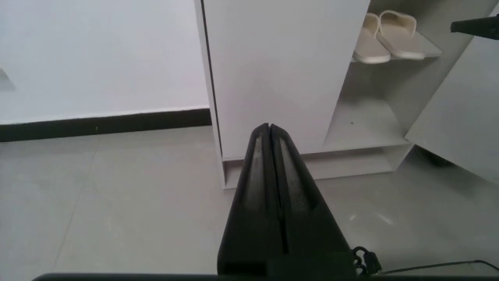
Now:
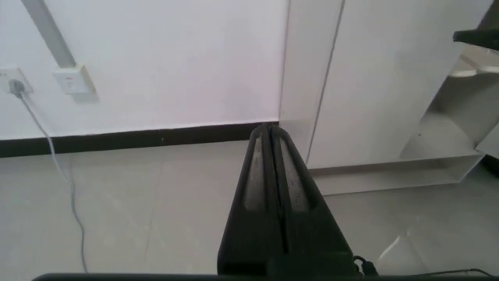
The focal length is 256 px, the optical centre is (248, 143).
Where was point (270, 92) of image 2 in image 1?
[197, 78]
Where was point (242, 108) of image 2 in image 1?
[172, 95]
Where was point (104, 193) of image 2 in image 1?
[27, 184]
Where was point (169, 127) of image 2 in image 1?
[98, 116]
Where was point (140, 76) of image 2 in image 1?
[52, 63]
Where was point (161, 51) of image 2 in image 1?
[66, 36]
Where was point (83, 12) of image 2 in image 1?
out of view
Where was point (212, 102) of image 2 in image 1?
[137, 89]
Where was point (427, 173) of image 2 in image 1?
[365, 162]
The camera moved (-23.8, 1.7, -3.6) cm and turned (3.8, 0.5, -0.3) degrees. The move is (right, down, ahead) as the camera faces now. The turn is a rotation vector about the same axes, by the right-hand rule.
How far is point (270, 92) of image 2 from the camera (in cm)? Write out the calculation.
Same point in image 1: (197, 78)
Lens distortion: small
Without the rotation = (197, 78) rotated by (-3.8, -0.5, 0.3) degrees = (196, 95)
Disparity in x = 196 - 270 = -74 px
Pixels from centre = 196 - 248 = -52 px
Depth = (focal length * move right - pixels from centre * move ahead) / disparity = (256 * (-23.8) - (-52) * (-3.6)) / (-74) = (-6092.8 - 187.2) / (-74) = -6280 / (-74) = 84.9 cm
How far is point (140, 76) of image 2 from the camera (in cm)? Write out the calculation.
Same point in image 1: (52, 63)
Lens distortion: small
Without the rotation = (52, 63) rotated by (-3.8, -0.5, 0.3) degrees = (52, 80)
Disparity in x = 52 - 140 = -88 px
Pixels from centre = 52 - 248 = -196 px
Depth = (focal length * move right - pixels from centre * move ahead) / disparity = (256 * (-23.8) - (-196) * (-3.6)) / (-88) = (-6092.8 - 705.6) / (-88) = -6798.4 / (-88) = 77.3 cm
